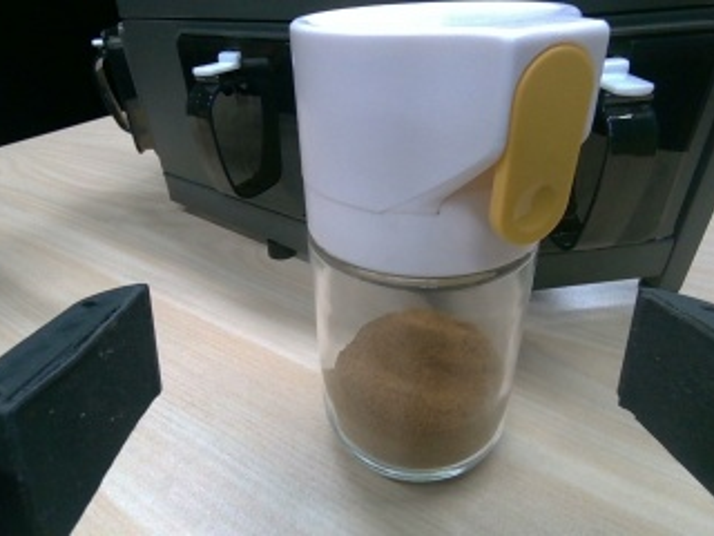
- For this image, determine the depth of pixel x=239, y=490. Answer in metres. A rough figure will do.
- 0.15 metres
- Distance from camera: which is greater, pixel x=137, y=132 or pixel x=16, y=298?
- pixel x=137, y=132
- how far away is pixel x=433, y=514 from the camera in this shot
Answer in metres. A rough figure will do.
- 0.15 metres
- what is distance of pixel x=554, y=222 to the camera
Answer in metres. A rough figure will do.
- 0.09 metres
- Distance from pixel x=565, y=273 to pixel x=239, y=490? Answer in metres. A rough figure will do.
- 0.16 metres
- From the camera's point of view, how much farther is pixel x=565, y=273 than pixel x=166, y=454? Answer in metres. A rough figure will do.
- 0.05 metres
